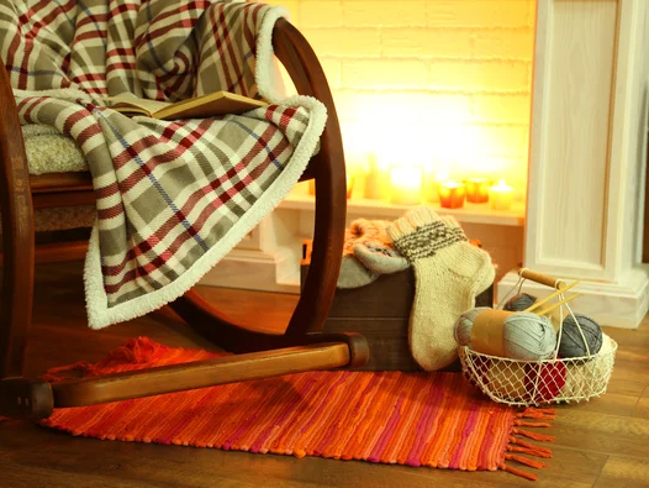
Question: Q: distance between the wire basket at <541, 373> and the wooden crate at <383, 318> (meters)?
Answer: It comes to 0.35 m.

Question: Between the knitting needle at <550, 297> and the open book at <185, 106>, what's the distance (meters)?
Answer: ~0.69 m

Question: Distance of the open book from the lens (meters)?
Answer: Estimated at 2.46 m.

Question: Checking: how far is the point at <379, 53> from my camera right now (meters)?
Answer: It's 3.43 m away.

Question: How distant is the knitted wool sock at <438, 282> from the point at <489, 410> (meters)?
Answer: It comes to 0.28 m.

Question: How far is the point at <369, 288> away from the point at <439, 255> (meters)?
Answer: Around 0.14 m, point to point.

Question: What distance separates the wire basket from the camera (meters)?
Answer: Estimated at 2.50 m.

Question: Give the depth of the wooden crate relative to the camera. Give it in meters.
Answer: The camera is 2.73 m from the wooden crate.

